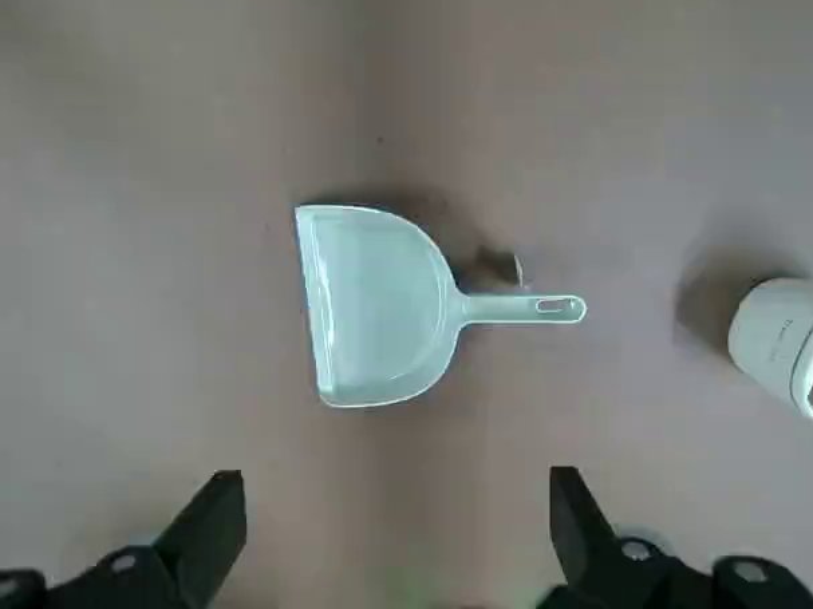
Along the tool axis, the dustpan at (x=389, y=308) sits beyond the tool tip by 43.9 cm.
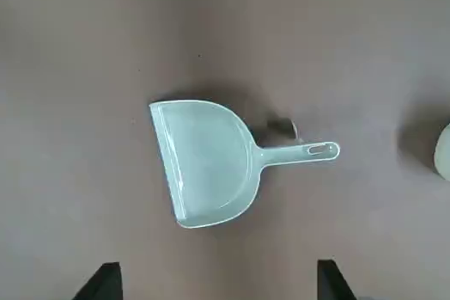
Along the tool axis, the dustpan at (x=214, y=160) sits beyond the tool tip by 44.2 cm.
